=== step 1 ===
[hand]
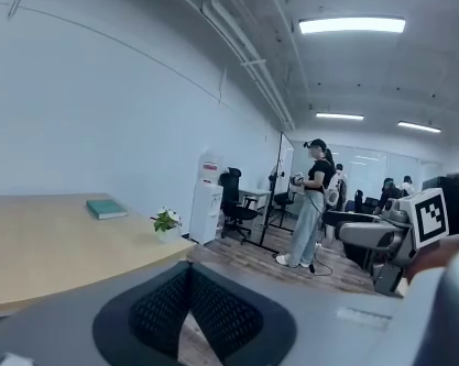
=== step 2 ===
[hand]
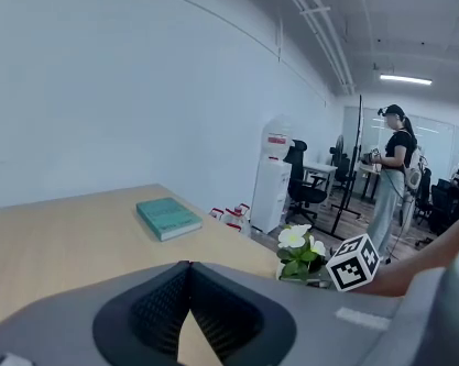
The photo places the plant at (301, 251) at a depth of 0.3 m.
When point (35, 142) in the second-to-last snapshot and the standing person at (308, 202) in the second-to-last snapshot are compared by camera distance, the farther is the standing person at (308, 202) in the second-to-last snapshot.
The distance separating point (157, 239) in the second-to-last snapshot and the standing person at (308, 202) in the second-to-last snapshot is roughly 1.8 m.
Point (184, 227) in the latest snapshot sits 0.5 m from the camera.
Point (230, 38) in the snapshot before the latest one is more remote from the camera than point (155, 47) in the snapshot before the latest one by 0.4 m.
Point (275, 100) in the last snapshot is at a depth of 1.9 m.
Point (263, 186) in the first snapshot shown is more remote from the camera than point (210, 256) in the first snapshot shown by 3.0 m.
